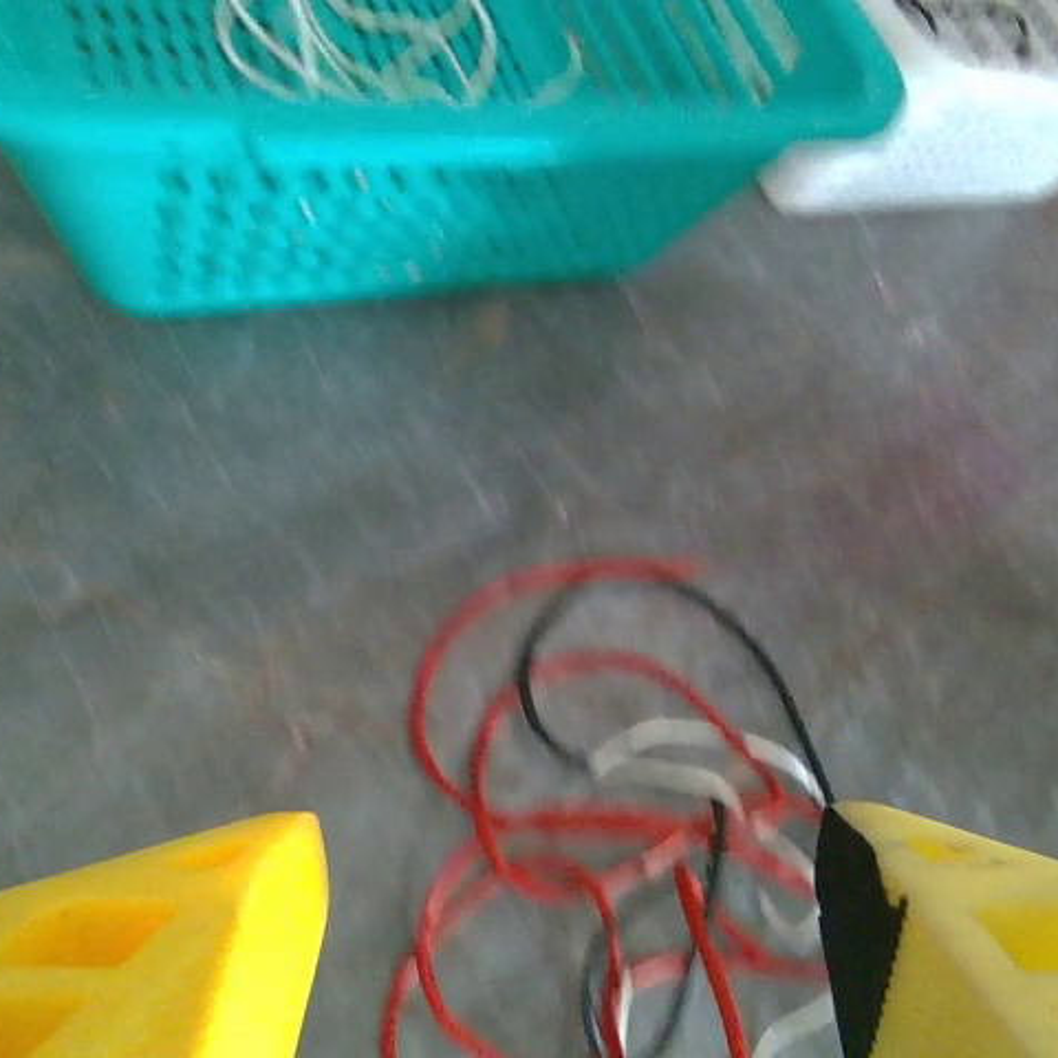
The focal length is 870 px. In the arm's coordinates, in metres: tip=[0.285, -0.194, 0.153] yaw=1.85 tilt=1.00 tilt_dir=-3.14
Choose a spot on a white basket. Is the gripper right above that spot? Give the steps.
White basket: pixel (999, 126)
Going straight down, the gripper lands at: (348, 929)
Gap right in the picture ≈ 0.205 m
Gap up in the picture ≈ 0.283 m
Picture right, in the arm's axes = (cos(yaw), sin(yaw)) = (cos(1.85), sin(1.85)) = (-0.276, 0.961)
Picture up, in the arm's axes = (-sin(yaw), cos(yaw)) = (-0.961, -0.276)
Move = gap right × picture right + gap up × picture up = 0.205 × (-0.276, 0.961) + 0.283 × (-0.961, -0.276) = (-0.329, 0.119) m
Goal = tip + move = (0.285, -0.194) + (-0.329, 0.119) = (-0.044, -0.075) m
Length of the move = √((-0.329)² + 0.119²) = 0.350 m
Lined up (within 0.02 m)? 0.350 ≥ 0.02, so no
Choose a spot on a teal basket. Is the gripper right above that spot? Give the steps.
Teal basket: pixel (197, 192)
Going straight down, the gripper lands at: (348, 929)
Gap right in the picture ≈ -0.062 m
Gap up in the picture ≈ 0.146 m
Picture right, in the arm's axes = (cos(yaw), sin(yaw)) = (cos(1.85), sin(1.85)) = (-0.276, 0.961)
Picture up, in the arm's axes = (-sin(yaw), cos(yaw)) = (-0.961, -0.276)
Move = gap right × picture right + gap up × picture up = -0.062 × (-0.276, 0.961) + 0.146 × (-0.961, -0.276) = (-0.123, -0.100) m
Goal = tip + move = (0.285, -0.194) + (-0.123, -0.100) = (0.162, -0.294) m
Length of the move = √((-0.123)² + (-0.100)²) = 0.159 m
Lined up (within 0.02 m)? 0.159 ≥ 0.02, so no
